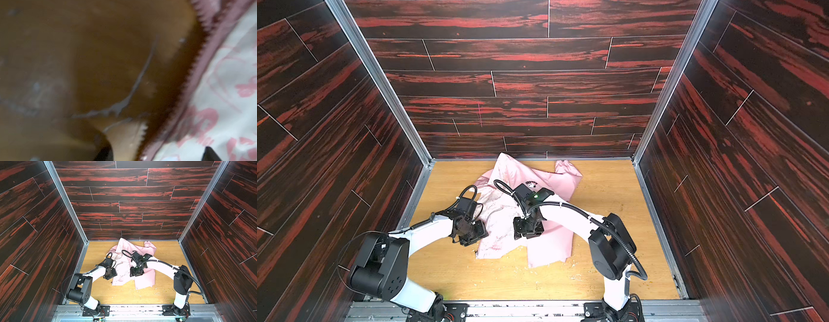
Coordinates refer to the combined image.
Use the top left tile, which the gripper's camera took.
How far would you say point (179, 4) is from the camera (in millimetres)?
74

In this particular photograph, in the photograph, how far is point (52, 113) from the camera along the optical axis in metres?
0.091

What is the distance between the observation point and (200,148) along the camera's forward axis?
0.107 m

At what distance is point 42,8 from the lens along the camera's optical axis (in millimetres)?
72

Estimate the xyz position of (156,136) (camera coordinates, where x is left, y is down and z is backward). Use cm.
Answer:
(-1.8, 3.1, -10.1)

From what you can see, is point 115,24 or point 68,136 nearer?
point 115,24

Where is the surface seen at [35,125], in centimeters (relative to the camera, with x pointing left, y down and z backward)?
(4.5, 2.0, -9.3)

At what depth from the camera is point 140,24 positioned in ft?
0.254

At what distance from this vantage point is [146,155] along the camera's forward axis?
0.342 ft

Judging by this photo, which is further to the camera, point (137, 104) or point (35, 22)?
point (137, 104)

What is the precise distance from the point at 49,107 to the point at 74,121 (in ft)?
0.047

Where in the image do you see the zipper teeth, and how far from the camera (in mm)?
(190, 71), 88 mm

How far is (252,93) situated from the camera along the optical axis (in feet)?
0.273

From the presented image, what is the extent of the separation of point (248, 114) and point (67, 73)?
10.5 centimetres

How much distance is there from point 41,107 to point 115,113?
36mm

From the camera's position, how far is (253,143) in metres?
0.106

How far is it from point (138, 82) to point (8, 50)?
0.193ft
